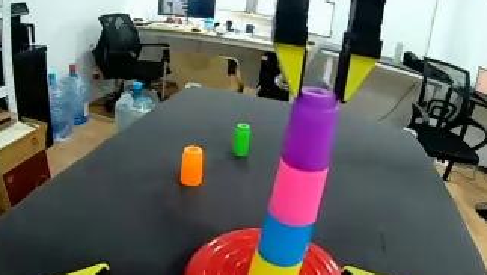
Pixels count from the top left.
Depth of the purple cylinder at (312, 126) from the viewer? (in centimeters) 22
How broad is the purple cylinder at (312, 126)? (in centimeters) 3
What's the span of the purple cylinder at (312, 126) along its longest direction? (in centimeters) 6
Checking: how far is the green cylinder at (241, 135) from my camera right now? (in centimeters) 59
